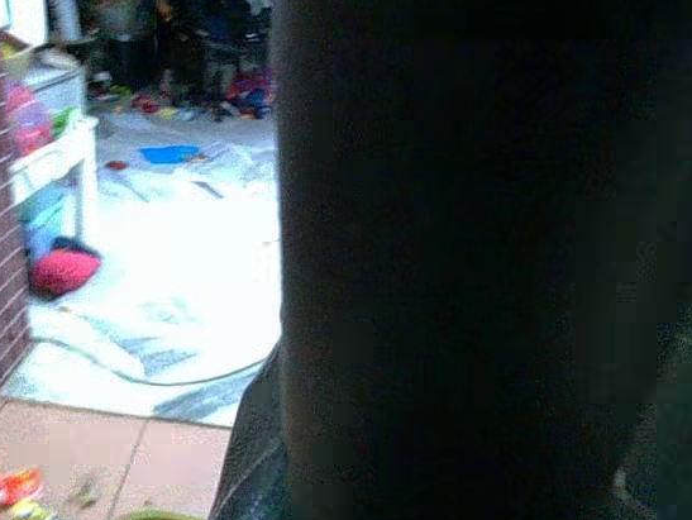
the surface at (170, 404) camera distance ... 109.8 centimetres
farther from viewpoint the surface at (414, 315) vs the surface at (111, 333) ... the surface at (111, 333)
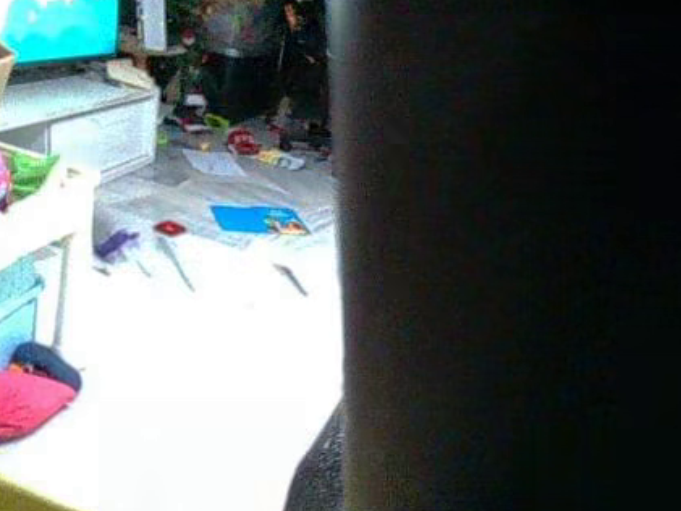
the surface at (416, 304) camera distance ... 6.1 centimetres
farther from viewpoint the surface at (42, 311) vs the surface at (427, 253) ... the surface at (42, 311)
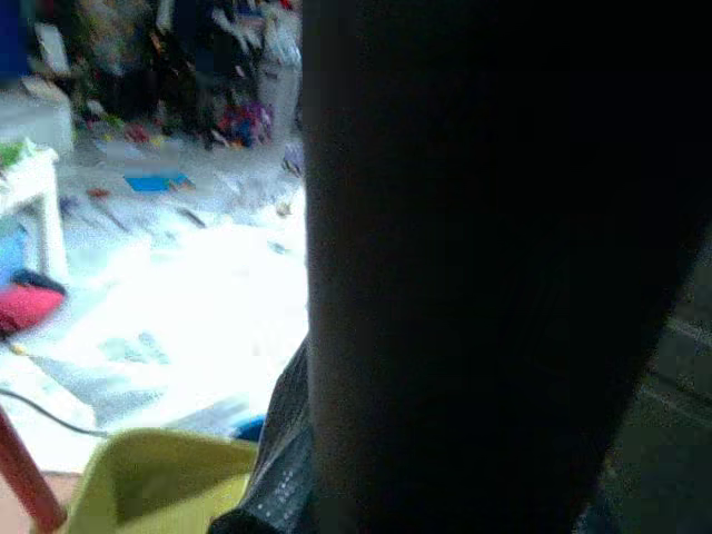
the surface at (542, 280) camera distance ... 5.6 centimetres
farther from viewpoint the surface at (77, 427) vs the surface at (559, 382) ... the surface at (77, 427)
